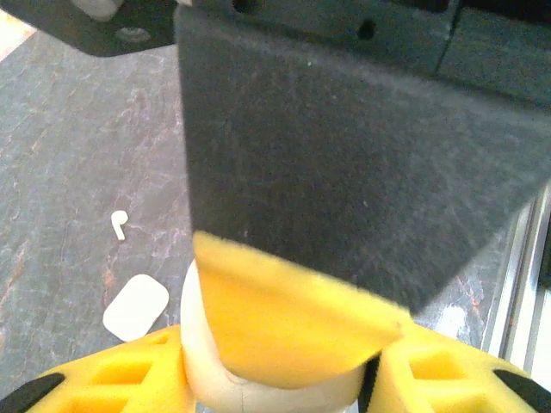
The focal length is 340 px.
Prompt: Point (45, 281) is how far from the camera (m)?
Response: It's about 0.350 metres away.

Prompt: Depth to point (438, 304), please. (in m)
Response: Depth: 0.335 metres.

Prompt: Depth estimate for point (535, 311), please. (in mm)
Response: Depth: 332 millimetres.

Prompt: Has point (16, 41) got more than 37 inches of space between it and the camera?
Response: No.

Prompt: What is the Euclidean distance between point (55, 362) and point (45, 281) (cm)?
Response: Around 8.3 centimetres, point to point.

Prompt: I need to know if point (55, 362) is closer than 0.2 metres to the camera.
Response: No.

